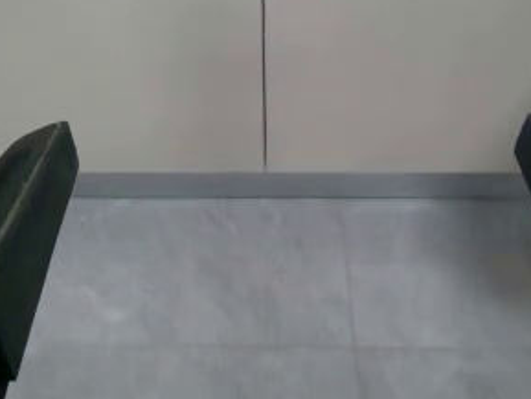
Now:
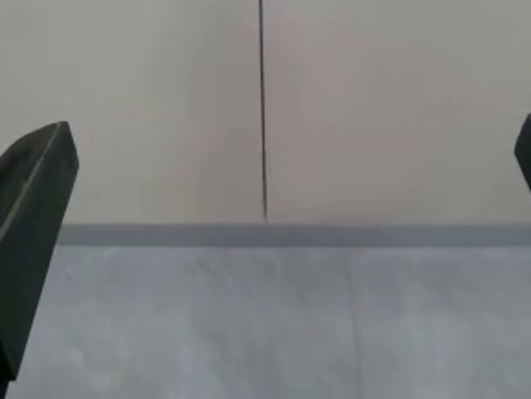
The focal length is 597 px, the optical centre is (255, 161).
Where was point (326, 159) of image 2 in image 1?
[321, 107]
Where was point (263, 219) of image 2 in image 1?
[263, 168]
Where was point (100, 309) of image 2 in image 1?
[111, 253]
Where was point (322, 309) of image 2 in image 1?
[317, 253]
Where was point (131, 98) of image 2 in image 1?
[144, 47]
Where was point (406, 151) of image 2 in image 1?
[394, 100]
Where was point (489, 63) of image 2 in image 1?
[468, 15]
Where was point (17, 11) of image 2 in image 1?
out of view
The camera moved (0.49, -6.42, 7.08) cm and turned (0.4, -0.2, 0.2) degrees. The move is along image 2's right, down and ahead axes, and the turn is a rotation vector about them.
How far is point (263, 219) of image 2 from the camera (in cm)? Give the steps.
Match in image 1: (263, 168)
Lens distortion: small
Without the rotation = (263, 168) rotated by (-0.4, 0.2, -0.2) degrees = (265, 172)
Shift in y = 172 - 219 = -47 px
Pixels from centre = 172 - 161 = 11 px
Depth = (focal length · move down - pixels from centre · move ahead) / shift = (597 · (-6.42) - 11 · 7.08) / (-47) = (-3832.74 - 77.88) / (-47) = -3910.62 / (-47) = 83.2 cm
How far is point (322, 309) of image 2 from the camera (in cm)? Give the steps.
Match in image 1: (317, 253)
Lens distortion: small
Without the rotation = (317, 253) rotated by (-0.4, 0.2, -0.2) degrees = (320, 257)
Shift in y = 257 - 309 = -52 px
Pixels from centre = 257 - 161 = 96 px
Depth = (focal length · move down - pixels from centre · move ahead) / shift = (597 · (-6.42) - 96 · 7.08) / (-52) = (-3832.74 - 679.68) / (-52) = -4512.42 / (-52) = 86.8 cm
